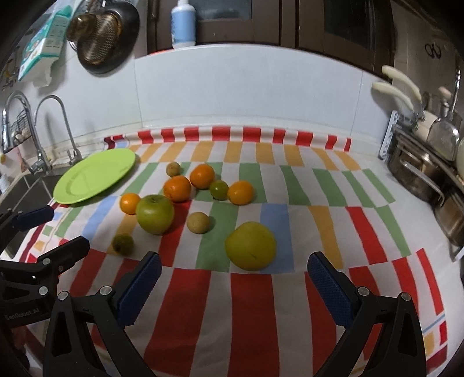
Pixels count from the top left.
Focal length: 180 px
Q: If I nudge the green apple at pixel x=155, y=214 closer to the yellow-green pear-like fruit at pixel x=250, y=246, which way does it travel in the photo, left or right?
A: Right
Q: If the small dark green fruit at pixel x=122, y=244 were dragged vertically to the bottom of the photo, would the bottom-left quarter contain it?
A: Yes
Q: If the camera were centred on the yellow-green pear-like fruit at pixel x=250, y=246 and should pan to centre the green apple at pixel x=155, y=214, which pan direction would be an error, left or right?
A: Right
